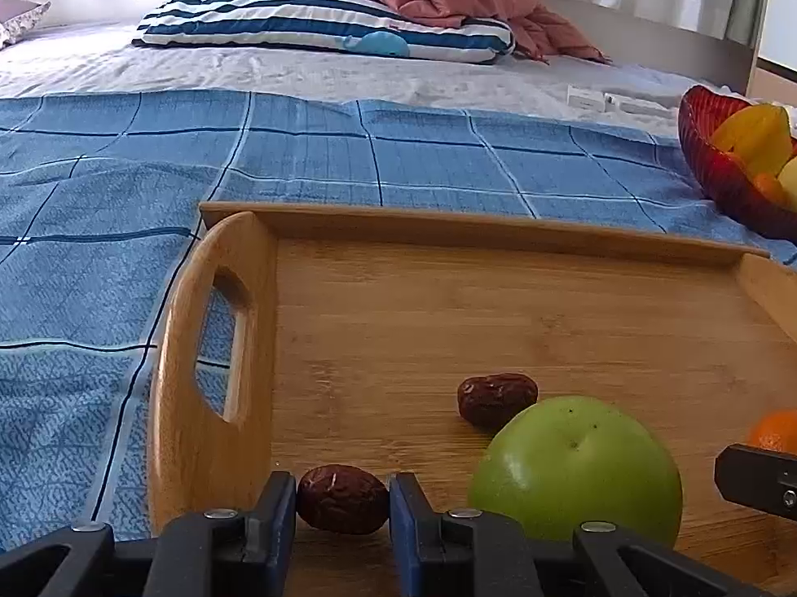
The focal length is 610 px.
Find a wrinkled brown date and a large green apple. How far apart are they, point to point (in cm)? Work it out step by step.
Wrinkled brown date: pixel (346, 500), depth ≈ 15.4 cm
Large green apple: pixel (573, 459), depth ≈ 13.2 cm
Gap across the image ≈ 5.4 cm
Depth gap = 15.4 - 13.2 = 2.2 cm
Total distance = √(gap across the image² + depth gap²) = √(5.4² + 2.2²) = 5.8 cm
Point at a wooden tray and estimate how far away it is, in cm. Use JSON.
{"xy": [364, 313], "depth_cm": 27.2}
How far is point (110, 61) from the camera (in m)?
0.867
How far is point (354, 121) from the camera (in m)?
0.543
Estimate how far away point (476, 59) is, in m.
1.004
